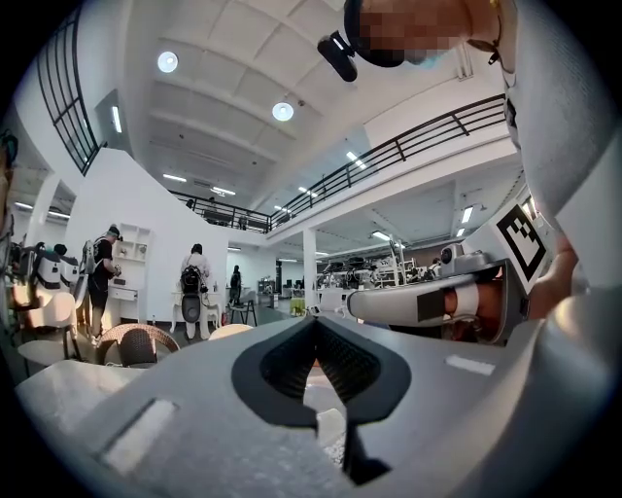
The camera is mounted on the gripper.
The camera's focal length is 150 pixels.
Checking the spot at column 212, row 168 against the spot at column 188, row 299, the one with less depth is the spot at column 188, row 299.
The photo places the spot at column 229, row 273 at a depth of 5.02 m.
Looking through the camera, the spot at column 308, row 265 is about 3.63 m away.
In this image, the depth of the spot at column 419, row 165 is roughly 1.95 m.
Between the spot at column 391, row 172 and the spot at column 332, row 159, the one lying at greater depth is the spot at column 332, row 159.
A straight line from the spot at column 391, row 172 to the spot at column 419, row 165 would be 0.50 m long.
